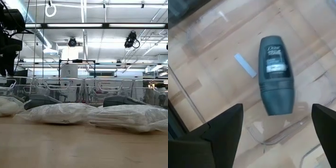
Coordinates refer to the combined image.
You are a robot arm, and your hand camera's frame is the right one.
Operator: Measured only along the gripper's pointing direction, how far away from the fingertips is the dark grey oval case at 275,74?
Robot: About 8 centimeters.
